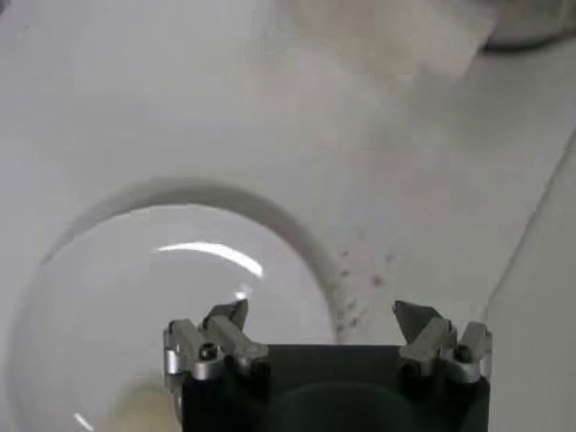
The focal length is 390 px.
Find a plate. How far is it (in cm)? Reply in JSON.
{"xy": [171, 260], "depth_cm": 38.8}
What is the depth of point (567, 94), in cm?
47.0
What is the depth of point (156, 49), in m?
0.373
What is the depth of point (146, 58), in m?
0.371
